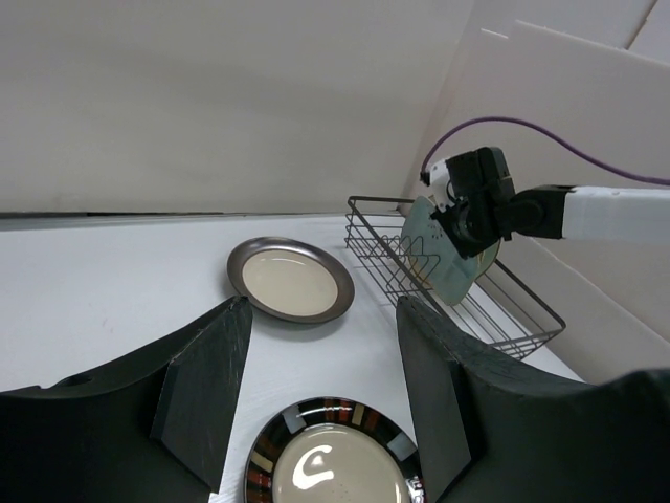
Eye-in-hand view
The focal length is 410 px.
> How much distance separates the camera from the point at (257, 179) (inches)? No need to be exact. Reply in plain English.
I'd say 34 inches.
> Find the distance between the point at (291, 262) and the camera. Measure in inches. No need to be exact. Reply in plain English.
That's 30 inches.
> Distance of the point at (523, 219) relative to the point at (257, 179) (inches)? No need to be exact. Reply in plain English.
That's roughly 22 inches.
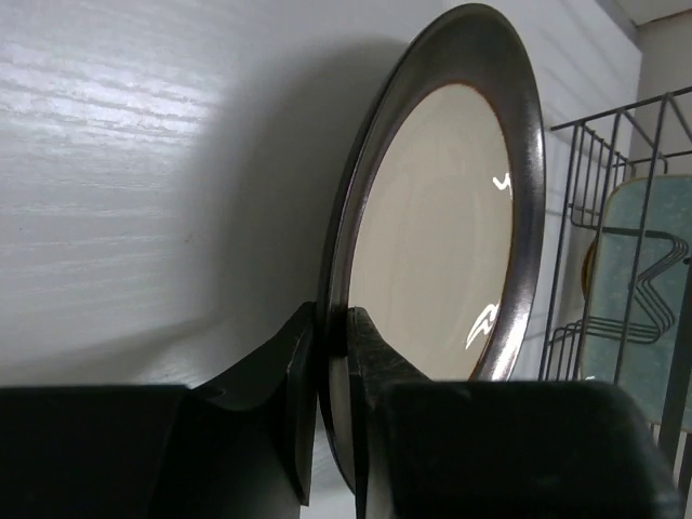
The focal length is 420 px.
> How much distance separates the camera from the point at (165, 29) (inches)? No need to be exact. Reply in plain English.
I'd say 5 inches.
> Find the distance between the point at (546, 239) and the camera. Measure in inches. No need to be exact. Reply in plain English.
That's 14 inches.
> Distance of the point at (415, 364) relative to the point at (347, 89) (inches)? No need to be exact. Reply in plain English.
That's roughly 5 inches.
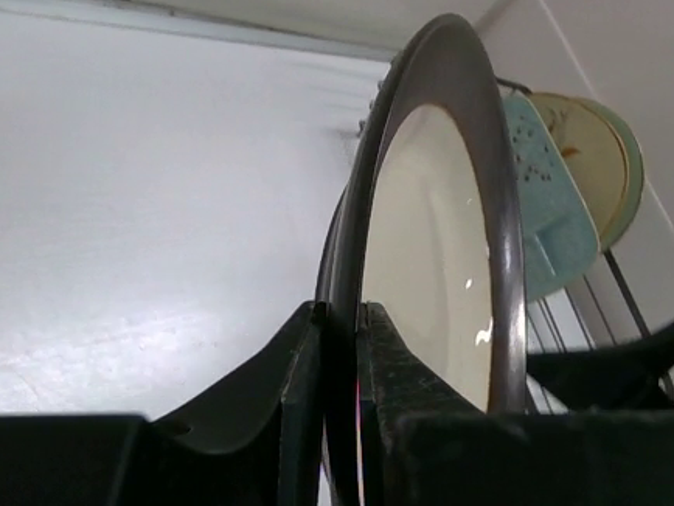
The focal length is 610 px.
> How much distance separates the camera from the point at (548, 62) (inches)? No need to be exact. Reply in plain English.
I'd say 33 inches.
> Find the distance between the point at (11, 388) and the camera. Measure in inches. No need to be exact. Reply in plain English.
That's 15 inches.
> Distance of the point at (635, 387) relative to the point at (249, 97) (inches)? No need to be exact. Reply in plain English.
That's roughly 17 inches.
